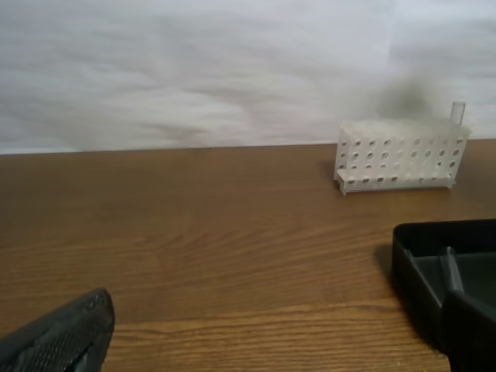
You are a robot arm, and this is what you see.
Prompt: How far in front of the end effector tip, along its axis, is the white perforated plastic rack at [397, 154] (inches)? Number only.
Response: 15.0

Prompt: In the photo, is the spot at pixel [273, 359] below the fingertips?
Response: yes

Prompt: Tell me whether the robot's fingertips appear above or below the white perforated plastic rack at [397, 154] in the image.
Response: below

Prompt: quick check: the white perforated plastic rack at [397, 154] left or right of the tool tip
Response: right

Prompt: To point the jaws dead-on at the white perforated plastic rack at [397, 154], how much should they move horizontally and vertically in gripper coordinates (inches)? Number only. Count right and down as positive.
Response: 6.4, 3.7

